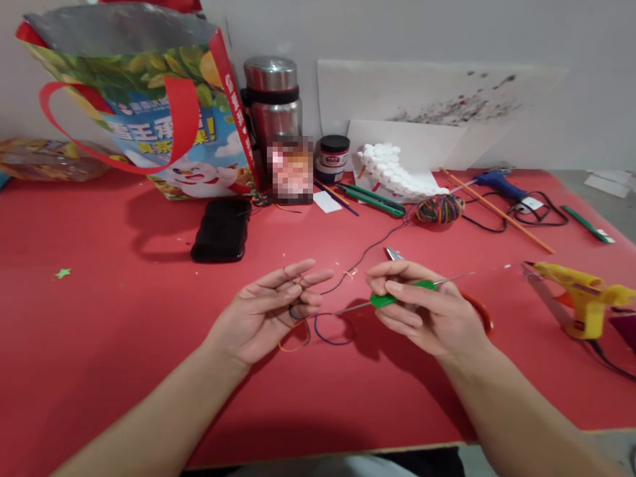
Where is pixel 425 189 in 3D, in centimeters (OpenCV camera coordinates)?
(20.8, -12.5, 44.0)

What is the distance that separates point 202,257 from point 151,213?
0.568 ft

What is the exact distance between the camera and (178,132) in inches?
8.19

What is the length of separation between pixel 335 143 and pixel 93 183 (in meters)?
0.489

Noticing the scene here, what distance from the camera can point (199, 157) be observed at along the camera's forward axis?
32.0 centimetres

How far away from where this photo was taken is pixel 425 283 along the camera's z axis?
0.219 meters

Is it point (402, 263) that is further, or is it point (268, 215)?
point (268, 215)

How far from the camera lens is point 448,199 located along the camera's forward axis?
15.06 inches

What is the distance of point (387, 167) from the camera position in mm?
420

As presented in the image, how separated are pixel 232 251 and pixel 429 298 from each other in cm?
29.0

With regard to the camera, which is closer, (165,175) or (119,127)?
(119,127)

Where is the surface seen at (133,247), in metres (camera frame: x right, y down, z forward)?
(-0.296, 0.020, 0.359)

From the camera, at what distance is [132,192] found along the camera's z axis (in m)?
0.446

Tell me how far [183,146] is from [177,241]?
222 mm

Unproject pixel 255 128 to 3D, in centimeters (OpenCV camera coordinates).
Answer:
(-9.9, -23.3, 36.6)

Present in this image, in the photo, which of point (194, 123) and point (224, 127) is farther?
point (224, 127)

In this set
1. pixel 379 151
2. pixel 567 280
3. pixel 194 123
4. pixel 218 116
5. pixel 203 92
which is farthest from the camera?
pixel 379 151

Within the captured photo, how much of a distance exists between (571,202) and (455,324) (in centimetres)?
55.8

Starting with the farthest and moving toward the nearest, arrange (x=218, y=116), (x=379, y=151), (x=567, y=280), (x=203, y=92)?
(x=379, y=151) → (x=567, y=280) → (x=218, y=116) → (x=203, y=92)

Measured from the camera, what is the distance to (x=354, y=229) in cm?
41.1

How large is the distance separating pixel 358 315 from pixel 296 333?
90 millimetres

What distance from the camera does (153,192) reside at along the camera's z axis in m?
0.453

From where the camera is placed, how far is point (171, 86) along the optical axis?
20.1 cm
